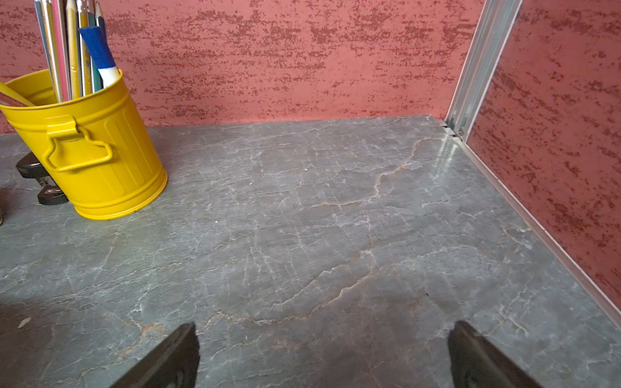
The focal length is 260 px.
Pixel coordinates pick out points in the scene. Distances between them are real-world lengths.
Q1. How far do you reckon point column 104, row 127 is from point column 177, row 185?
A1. 0.10 m

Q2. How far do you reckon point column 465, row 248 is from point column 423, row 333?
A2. 0.10 m

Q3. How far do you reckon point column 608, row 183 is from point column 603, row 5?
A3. 0.17 m

